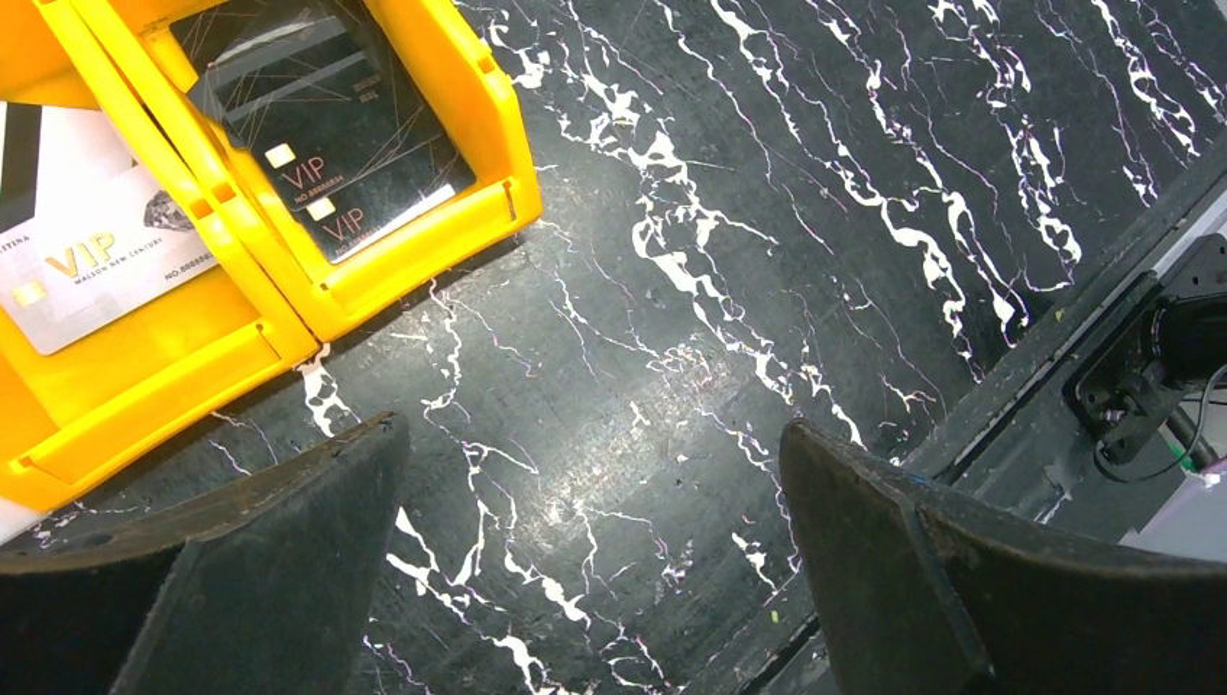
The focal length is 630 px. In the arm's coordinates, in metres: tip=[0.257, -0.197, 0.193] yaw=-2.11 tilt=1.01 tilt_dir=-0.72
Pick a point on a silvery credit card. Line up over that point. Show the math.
Silvery credit card: at (109, 252)
Going straight down, the gripper lands at: (497, 423)
Gap right in the picture: about -0.175 m
Gap up in the picture: about 0.074 m
Picture right, in the arm's axes = (cos(yaw), sin(yaw)) = (cos(-2.11), sin(-2.11)) = (-0.513, -0.858)
Picture up, in the arm's axes = (-sin(yaw), cos(yaw)) = (0.858, -0.513)
Move = gap right * picture right + gap up * picture up = -0.175 * (-0.513, -0.858) + 0.074 * (0.858, -0.513) = (0.153, 0.112) m
Goal = tip + move = (0.257, -0.197) + (0.153, 0.112) = (0.410, -0.085) m
Distance to move = sqrt(0.153^2 + 0.112^2) = 0.190 m
Lined up before the move (within 0.02 m)? 0.190 >= 0.02, so no
